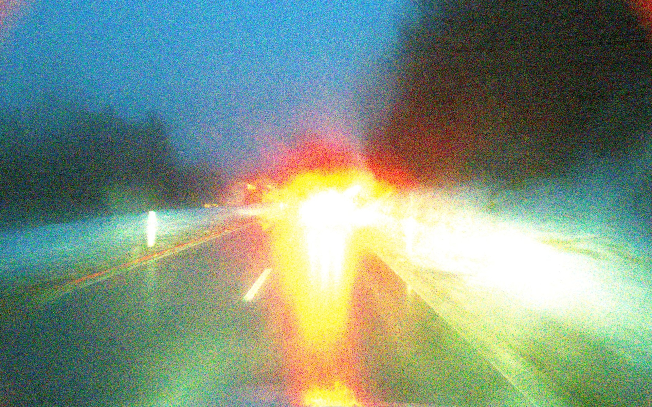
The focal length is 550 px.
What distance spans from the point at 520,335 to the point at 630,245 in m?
3.13

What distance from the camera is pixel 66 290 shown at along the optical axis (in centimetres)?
863

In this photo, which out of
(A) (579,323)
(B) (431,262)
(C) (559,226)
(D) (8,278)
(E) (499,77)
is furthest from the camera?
(E) (499,77)

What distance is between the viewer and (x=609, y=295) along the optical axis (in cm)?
692

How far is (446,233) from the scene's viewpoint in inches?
676

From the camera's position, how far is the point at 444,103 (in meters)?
27.4

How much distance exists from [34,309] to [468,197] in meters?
14.5

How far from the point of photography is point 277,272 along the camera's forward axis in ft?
37.5

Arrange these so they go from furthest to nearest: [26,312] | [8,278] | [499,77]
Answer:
1. [499,77]
2. [8,278]
3. [26,312]

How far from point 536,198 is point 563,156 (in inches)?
68.9

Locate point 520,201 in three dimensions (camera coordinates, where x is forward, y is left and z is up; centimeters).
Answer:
(1399, -482, -2)

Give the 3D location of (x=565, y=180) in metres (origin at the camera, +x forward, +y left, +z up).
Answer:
(13.39, -5.73, 0.47)

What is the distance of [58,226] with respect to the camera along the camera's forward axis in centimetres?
2045

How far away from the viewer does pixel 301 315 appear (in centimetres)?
736

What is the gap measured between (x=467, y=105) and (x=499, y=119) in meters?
4.72

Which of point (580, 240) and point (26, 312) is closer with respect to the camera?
point (26, 312)

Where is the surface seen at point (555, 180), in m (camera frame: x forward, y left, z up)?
(14.10, -5.75, 0.48)

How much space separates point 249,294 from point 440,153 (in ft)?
65.4

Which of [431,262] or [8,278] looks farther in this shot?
[431,262]

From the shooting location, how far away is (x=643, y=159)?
435 inches

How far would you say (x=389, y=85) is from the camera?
1416 inches

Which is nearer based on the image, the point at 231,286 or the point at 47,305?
the point at 47,305

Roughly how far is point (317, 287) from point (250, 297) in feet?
5.56
